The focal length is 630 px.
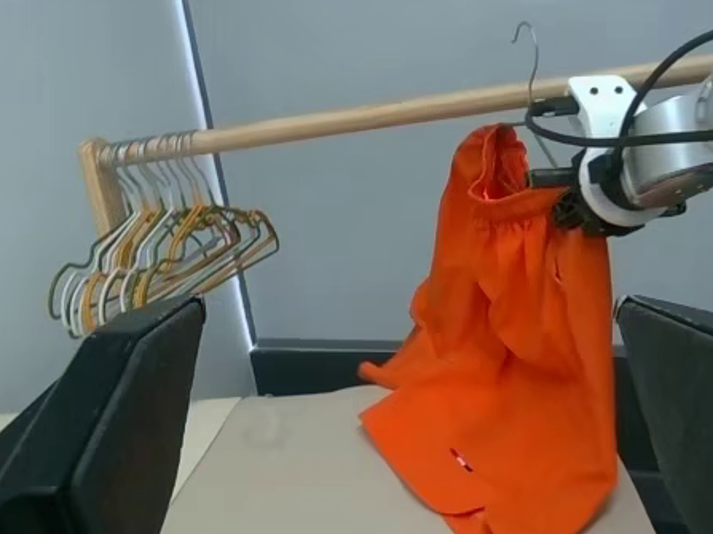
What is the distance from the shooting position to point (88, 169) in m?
0.722

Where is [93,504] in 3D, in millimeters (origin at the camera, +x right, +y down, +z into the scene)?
(-27, 24, 63)

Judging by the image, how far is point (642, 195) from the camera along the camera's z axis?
404 mm

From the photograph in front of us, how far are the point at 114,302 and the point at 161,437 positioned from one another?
1.931ft

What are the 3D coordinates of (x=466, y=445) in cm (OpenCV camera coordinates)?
(9.5, 15.4, 53.8)

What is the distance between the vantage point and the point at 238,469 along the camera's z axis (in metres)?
0.585

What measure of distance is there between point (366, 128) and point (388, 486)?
0.389 metres

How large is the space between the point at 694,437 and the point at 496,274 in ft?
1.508

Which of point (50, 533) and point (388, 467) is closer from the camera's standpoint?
point (50, 533)

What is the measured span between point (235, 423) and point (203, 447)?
54 mm

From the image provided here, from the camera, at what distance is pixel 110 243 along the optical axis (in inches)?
27.63

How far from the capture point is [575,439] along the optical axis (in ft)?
1.616

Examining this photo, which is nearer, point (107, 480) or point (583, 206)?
point (107, 480)

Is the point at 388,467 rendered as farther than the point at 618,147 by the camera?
Yes

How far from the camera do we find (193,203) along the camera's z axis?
0.756 m

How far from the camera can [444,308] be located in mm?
621

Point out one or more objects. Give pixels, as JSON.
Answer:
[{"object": "wire hanger", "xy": [533, 54]}]

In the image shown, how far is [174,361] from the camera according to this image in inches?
3.44
